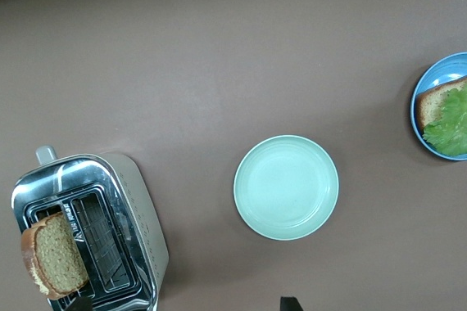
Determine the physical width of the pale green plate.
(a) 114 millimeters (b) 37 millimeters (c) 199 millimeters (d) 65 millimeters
c
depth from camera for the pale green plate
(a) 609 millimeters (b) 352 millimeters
a
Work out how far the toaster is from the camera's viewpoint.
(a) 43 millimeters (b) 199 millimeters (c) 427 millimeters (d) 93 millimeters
c
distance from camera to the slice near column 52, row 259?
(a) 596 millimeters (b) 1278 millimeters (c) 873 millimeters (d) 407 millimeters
d
